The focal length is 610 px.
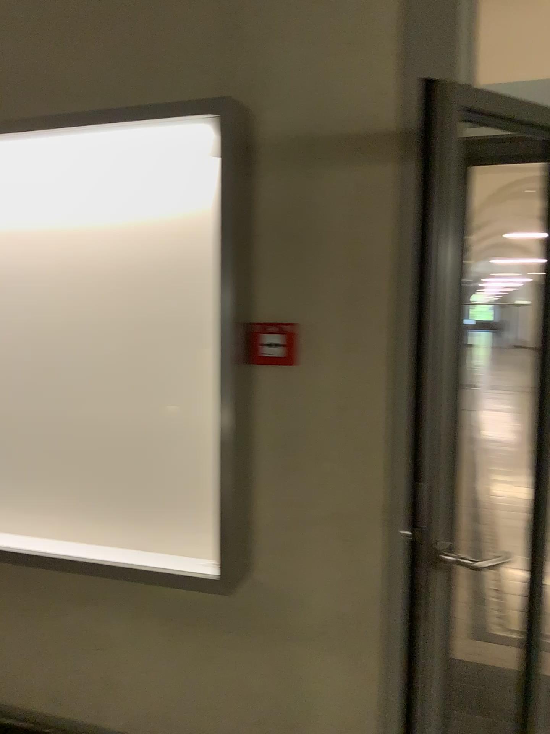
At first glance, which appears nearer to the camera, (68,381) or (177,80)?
(177,80)

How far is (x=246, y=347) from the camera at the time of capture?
1878mm

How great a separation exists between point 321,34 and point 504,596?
3.03m

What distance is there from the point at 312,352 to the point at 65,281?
0.92 metres

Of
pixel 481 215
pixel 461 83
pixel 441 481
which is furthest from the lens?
pixel 481 215

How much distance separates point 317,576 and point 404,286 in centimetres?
95

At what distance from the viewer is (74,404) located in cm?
217

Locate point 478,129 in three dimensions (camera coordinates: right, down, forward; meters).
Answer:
(0.46, -0.52, 1.38)

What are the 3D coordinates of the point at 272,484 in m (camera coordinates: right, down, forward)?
(-0.01, 0.41, 1.98)

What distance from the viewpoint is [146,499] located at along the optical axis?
2098 millimetres

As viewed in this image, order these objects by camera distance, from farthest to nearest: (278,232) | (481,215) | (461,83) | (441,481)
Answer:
1. (481,215)
2. (278,232)
3. (461,83)
4. (441,481)

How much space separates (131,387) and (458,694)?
6.09 ft

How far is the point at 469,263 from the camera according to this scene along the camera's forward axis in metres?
2.01

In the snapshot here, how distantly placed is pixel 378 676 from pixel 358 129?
66.0 inches

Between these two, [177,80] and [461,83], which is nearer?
[461,83]

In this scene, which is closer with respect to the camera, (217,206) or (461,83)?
(461,83)

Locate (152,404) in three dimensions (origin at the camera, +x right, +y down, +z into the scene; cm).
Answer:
(-41, 15, 207)

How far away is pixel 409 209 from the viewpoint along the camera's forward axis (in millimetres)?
1774

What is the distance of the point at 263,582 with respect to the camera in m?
2.02

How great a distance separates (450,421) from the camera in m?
1.40

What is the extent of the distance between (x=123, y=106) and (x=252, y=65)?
47cm

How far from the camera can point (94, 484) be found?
2162mm

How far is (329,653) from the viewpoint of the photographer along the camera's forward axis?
1955 millimetres
